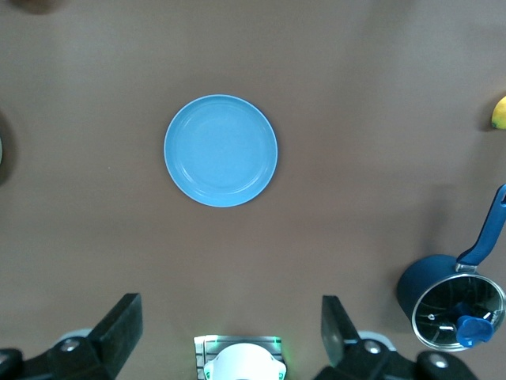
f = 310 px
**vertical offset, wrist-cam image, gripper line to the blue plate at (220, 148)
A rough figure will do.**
up by 9 centimeters

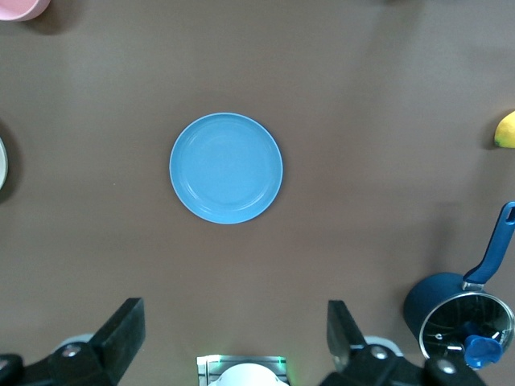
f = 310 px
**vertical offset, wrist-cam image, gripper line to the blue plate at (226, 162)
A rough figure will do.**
up by 7 centimeters

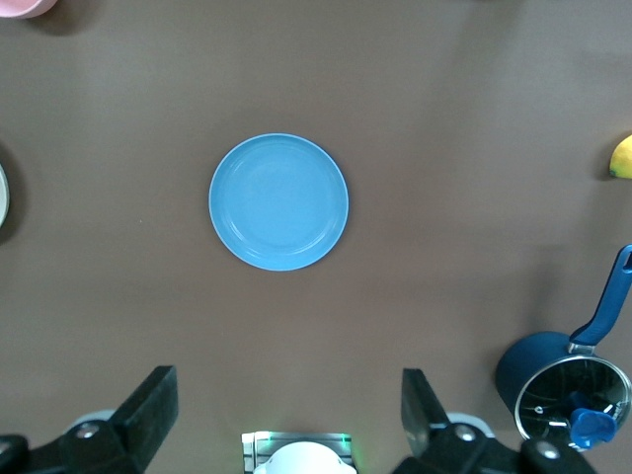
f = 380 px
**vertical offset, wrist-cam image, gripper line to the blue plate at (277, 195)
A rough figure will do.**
up by 8 centimeters

